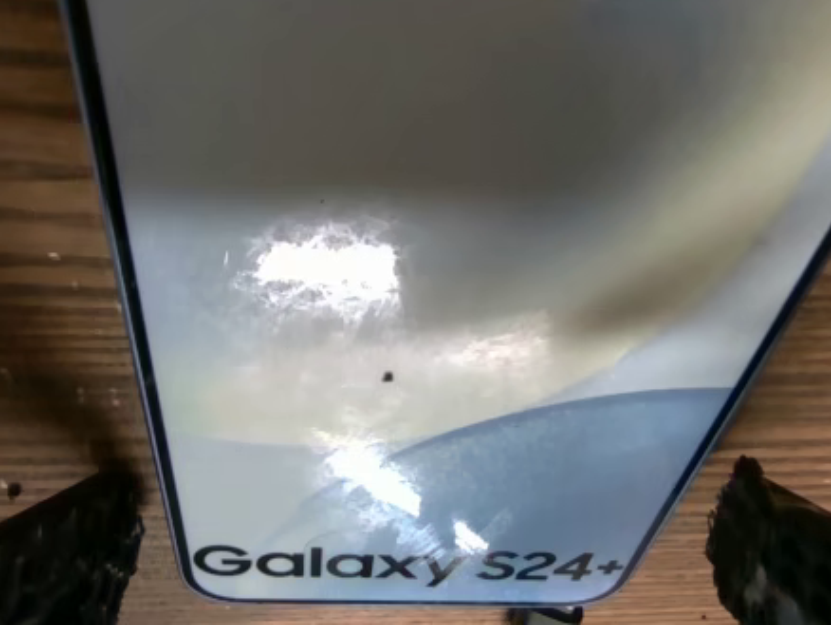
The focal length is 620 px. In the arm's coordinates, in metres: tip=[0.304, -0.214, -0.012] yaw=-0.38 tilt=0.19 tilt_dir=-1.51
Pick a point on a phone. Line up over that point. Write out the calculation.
Phone: at (490, 162)
Where the gripper would land: (427, 498)
Gap right in the picture ≈ 0.005 m
Gap up in the picture ≈ 0.057 m
Picture right, in the arm's axes = (cos(yaw), sin(yaw)) = (cos(-0.38), sin(-0.38)) = (0.929, -0.371)
Picture up, in the arm's axes = (-sin(yaw), cos(yaw)) = (0.371, 0.929)
Move = gap right * picture right + gap up * picture up = 0.005 * (0.929, -0.371) + 0.057 * (0.371, 0.929) = (0.026, 0.051) m
Goal = tip + move = (0.304, -0.214) + (0.026, 0.051) = (0.330, -0.163) m
Length of the move = sqrt(0.026^2 + 0.051^2) = 0.057 m
Lined up already (within 0.02 m)? 0.057 >= 0.02, so no
